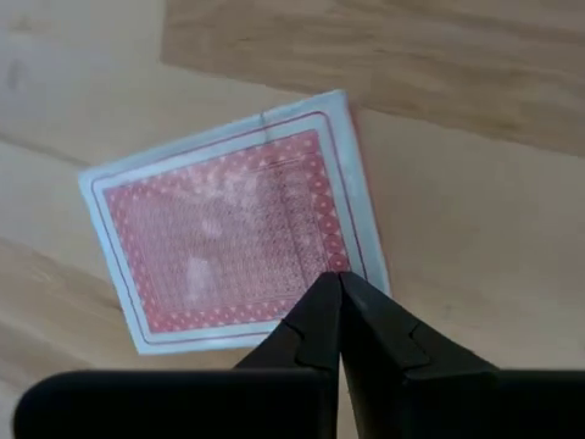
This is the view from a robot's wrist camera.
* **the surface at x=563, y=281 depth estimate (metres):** 0.09
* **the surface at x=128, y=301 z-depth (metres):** 0.13
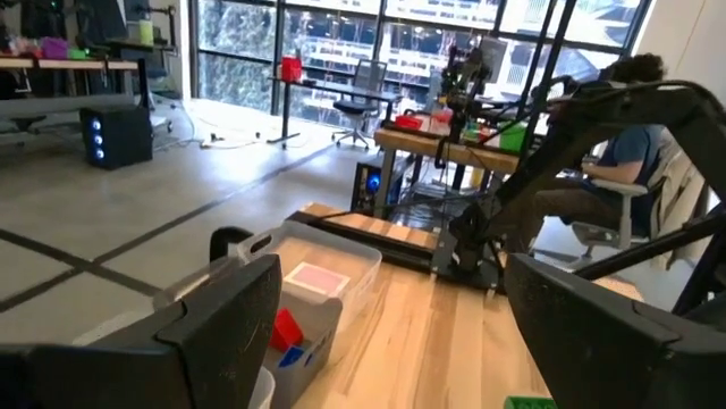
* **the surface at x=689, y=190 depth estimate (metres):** 1.70
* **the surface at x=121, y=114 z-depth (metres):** 3.20
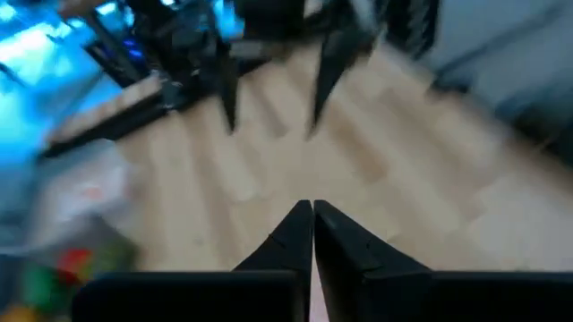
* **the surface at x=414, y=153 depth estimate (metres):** 0.38
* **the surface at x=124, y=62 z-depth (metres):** 1.71
